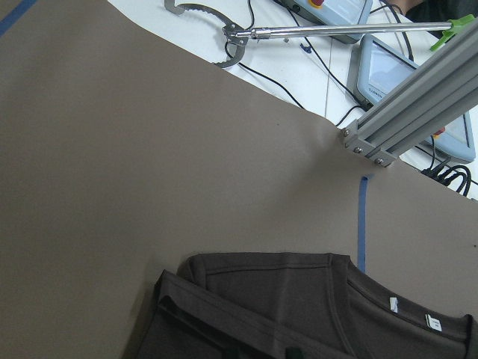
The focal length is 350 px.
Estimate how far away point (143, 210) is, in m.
0.285
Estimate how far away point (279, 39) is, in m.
0.661
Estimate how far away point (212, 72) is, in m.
0.392
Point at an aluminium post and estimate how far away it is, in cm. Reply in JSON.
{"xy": [403, 112], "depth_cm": 36.8}
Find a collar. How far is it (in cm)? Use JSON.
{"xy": [340, 292], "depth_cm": 32.9}
